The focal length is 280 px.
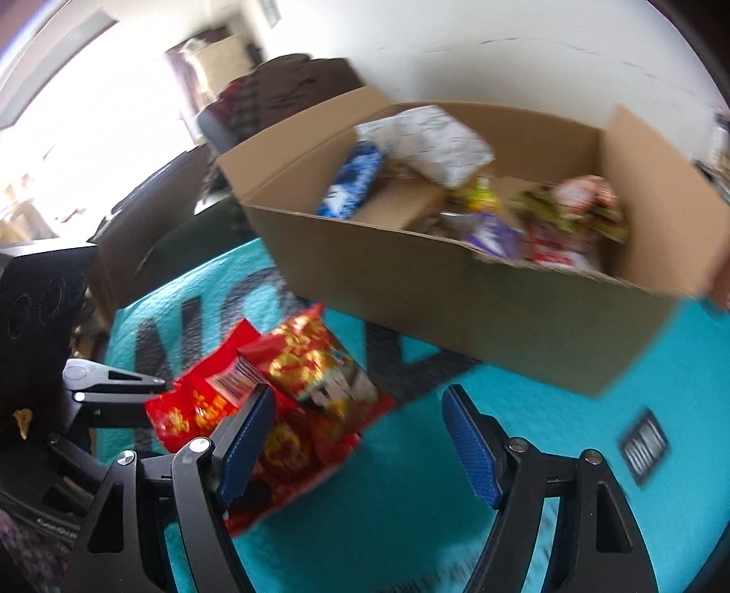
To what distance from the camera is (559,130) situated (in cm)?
17.8

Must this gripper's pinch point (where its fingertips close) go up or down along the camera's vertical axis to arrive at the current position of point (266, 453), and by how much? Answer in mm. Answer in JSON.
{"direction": "down", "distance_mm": 25}

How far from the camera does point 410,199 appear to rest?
193 millimetres

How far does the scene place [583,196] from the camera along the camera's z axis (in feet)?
0.40

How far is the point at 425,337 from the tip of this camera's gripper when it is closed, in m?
0.05

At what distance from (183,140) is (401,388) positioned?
3647mm

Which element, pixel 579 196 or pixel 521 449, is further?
pixel 579 196

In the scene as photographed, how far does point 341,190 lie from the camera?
0.20 metres

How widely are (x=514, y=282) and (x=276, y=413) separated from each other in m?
0.10

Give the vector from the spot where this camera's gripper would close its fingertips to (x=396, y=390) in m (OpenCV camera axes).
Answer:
(0.018, 0.006, 0.018)

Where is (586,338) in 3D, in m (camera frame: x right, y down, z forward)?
(0.089, 0.011, 0.084)

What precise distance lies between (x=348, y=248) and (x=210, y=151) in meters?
1.14

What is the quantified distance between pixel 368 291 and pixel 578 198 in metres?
0.14

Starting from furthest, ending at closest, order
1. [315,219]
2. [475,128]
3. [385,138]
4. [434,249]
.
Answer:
[475,128] > [385,138] > [315,219] > [434,249]

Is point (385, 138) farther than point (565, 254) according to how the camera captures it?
Yes

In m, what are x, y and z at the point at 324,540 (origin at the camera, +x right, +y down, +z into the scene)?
(-0.018, 0.112, 0.103)

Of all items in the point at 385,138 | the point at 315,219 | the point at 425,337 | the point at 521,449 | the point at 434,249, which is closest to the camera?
the point at 521,449

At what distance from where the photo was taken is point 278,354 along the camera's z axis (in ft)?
0.37

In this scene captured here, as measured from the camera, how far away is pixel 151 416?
96mm

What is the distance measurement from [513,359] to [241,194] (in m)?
0.18

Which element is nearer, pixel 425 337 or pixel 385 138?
pixel 425 337

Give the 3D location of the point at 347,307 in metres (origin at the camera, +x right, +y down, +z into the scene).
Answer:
(-0.008, -0.002, 0.178)

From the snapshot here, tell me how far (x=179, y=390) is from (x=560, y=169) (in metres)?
0.36

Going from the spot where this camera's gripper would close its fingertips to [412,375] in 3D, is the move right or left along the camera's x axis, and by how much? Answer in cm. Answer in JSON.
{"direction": "right", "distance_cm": 2.8}

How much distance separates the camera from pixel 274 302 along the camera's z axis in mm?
214

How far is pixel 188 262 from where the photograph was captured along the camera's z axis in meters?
0.78

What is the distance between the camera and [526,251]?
0.18m
